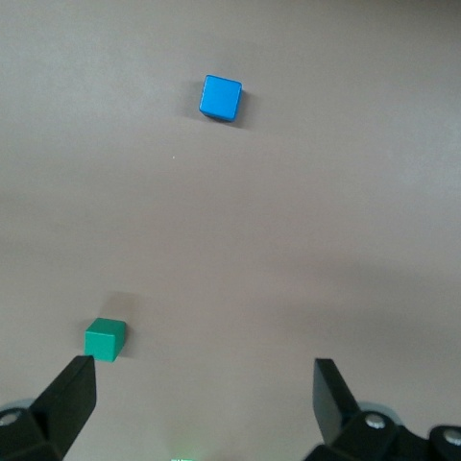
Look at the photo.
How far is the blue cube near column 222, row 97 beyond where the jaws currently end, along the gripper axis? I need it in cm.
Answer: approx. 37.0 centimeters
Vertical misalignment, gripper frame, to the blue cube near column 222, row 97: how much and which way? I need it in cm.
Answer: up by 20.2 centimeters
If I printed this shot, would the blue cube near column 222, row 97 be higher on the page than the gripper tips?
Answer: yes
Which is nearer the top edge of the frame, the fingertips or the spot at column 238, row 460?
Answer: the fingertips
